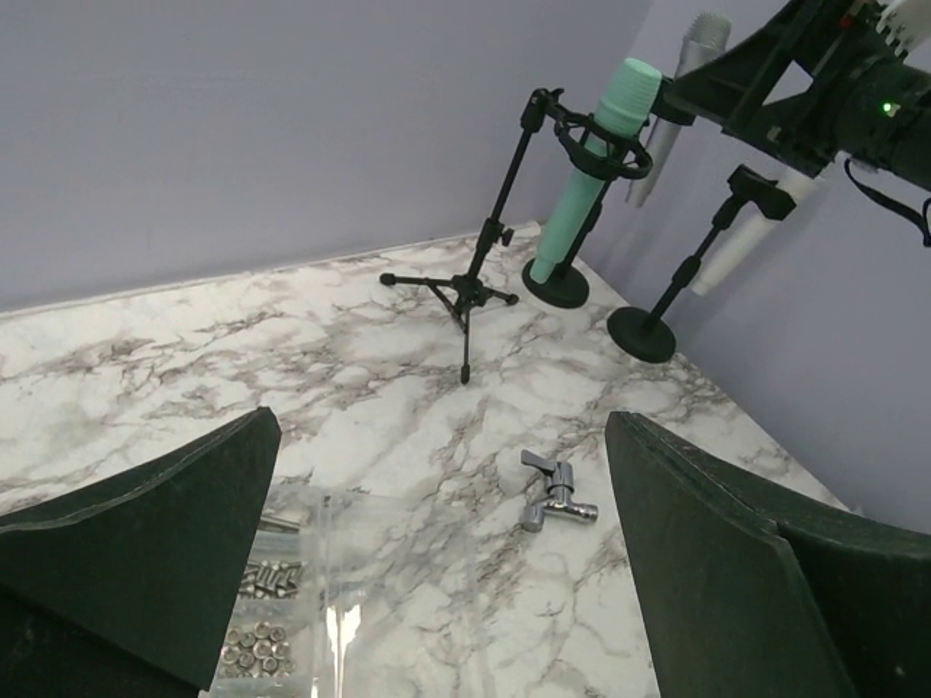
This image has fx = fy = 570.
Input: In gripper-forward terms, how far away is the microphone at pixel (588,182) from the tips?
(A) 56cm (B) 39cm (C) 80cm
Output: (B) 39cm
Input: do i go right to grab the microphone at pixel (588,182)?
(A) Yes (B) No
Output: (A) Yes
